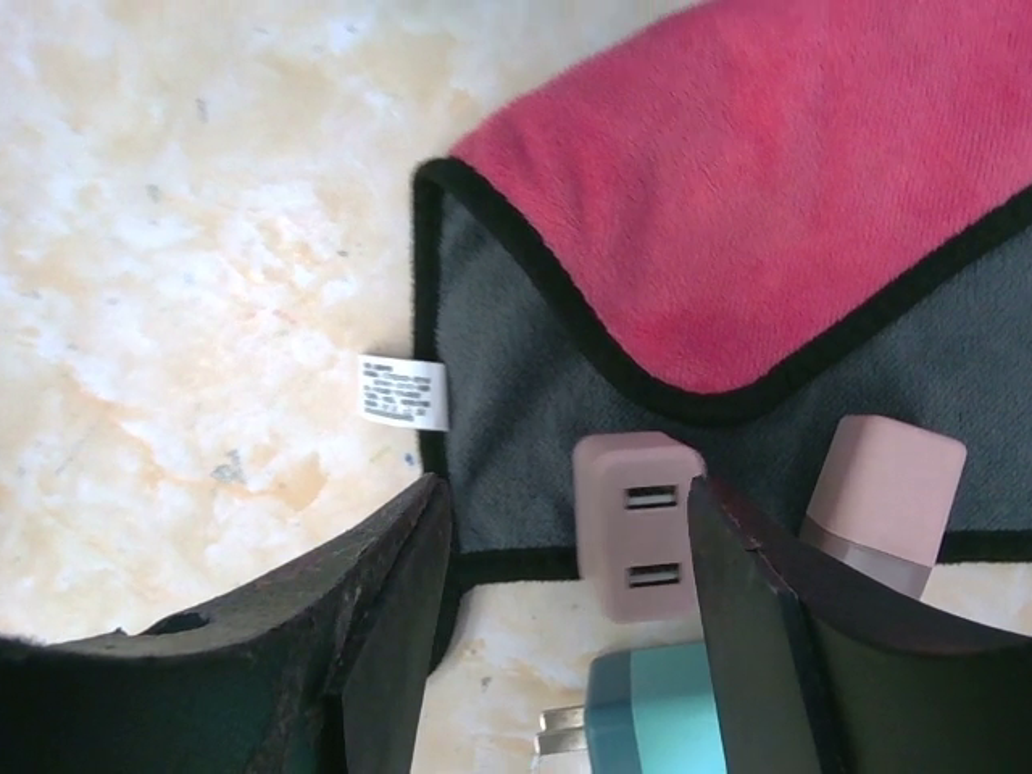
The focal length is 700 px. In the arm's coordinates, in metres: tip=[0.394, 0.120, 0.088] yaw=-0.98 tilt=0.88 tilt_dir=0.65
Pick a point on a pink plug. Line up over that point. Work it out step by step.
Pink plug: pixel (879, 508)
Going straight down, the gripper lands at: (584, 472)
Gap right in the image ≈ 0.075 m
Gap up in the image ≈ -0.009 m
Image right, in the arm's axes = (cos(yaw), sin(yaw)) = (cos(-0.98), sin(-0.98)) = (0.557, -0.830)
Image up, in the arm's axes = (-sin(yaw), cos(yaw)) = (0.830, 0.557)
Move = gap right * image right + gap up * image up = 0.075 * (0.557, -0.830) + (-0.009) * (0.830, 0.557) = (0.034, -0.067) m
New position = tip + move = (0.394, 0.120) + (0.034, -0.067) = (0.428, 0.053) m
Distance to move = sqrt(0.034^2 + (-0.067)^2) = 0.075 m
Lined up to begin with (within 0.02 m)? 0.075 >= 0.02, so no
